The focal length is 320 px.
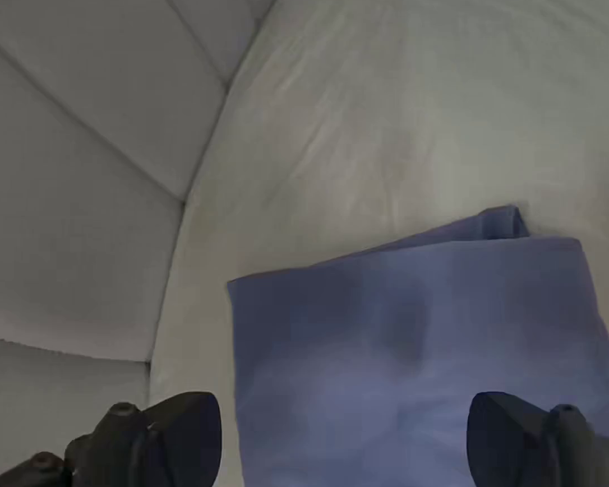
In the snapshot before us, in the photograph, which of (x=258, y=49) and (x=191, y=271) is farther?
(x=258, y=49)

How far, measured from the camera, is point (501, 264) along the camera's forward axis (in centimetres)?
16.6

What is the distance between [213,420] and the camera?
0.314 feet

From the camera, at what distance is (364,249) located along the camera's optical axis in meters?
0.21

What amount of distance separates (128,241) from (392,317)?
8.48 inches

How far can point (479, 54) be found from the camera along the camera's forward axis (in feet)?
0.79

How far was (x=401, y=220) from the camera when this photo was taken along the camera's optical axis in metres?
0.21

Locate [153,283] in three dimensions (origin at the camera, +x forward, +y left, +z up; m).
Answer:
(0.271, 0.138, -0.035)

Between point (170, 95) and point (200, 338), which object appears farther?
point (170, 95)

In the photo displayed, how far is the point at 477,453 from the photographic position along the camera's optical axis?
0.08m

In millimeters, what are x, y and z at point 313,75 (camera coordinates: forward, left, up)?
(295, -6, 170)

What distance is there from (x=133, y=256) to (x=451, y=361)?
25.4cm

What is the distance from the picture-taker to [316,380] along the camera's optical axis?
18.4 centimetres

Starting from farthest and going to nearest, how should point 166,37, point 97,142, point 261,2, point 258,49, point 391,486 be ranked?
point 261,2 → point 258,49 → point 166,37 → point 97,142 → point 391,486

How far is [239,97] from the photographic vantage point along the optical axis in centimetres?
32.2

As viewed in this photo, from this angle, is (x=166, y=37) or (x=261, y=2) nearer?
(x=166, y=37)

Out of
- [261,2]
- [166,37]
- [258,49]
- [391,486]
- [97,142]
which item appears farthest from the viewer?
[261,2]

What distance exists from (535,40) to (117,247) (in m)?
0.44

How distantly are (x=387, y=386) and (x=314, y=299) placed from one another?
0.07 metres

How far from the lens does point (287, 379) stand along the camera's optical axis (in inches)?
7.55

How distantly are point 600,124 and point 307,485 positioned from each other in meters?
0.36

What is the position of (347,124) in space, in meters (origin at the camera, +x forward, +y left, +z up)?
(0.256, -0.035, 0.101)

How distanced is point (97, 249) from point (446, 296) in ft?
0.82
